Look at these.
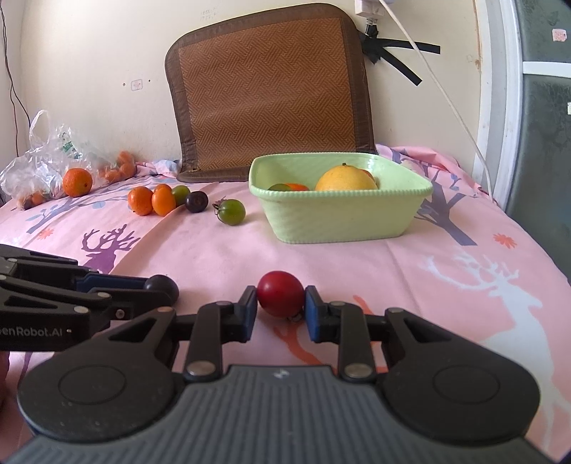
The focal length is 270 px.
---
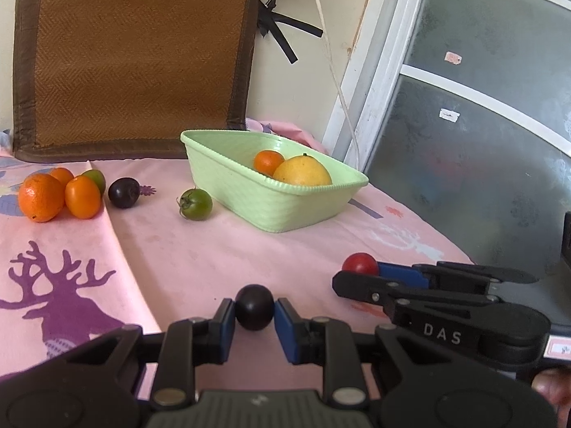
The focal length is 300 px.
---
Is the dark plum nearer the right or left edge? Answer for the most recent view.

Left.

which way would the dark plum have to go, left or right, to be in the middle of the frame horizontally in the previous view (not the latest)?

Right.

